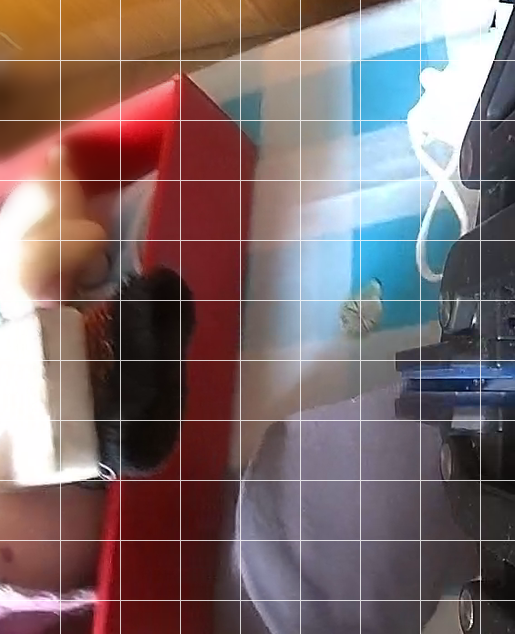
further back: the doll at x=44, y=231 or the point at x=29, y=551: The doll at x=44, y=231
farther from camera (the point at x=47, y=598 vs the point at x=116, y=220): The point at x=116, y=220
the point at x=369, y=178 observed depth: 315 mm
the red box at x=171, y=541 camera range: 252 mm
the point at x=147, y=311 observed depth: 236 mm
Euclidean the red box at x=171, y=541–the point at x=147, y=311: 90 mm
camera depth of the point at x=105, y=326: 239 mm
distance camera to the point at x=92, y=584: 232 mm
